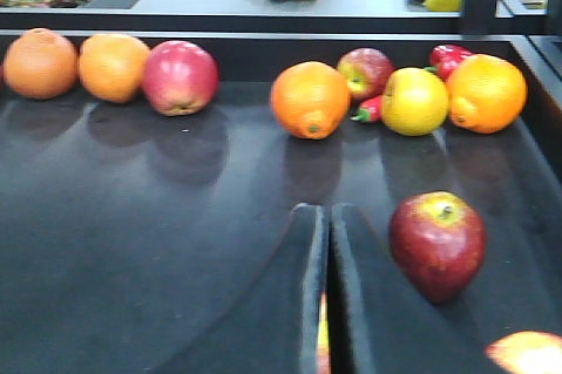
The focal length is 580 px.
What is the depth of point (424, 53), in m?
0.850
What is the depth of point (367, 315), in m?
0.077
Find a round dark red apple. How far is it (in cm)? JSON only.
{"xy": [181, 72], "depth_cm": 73.6}
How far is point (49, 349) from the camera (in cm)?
42.9
